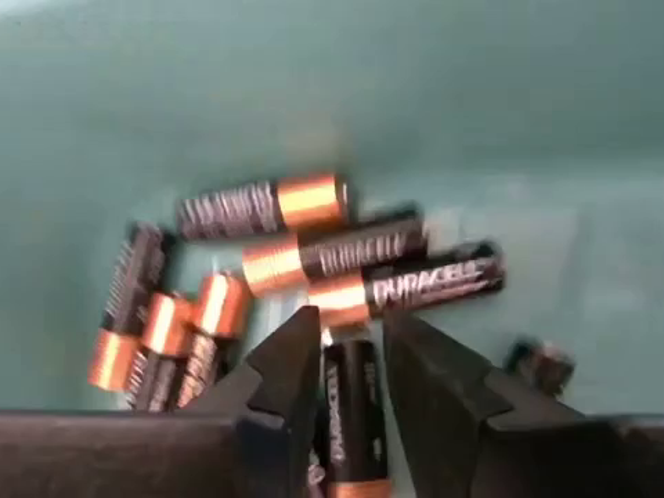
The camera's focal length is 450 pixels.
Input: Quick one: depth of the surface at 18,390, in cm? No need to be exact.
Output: 11 cm.
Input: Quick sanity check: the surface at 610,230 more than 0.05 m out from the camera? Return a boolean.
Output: True
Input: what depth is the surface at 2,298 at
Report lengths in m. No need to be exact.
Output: 0.11 m.
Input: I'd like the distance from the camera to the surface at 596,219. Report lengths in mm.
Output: 113 mm.
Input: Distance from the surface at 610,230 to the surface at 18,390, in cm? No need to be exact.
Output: 15 cm.
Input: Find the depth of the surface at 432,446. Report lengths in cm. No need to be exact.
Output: 7 cm.
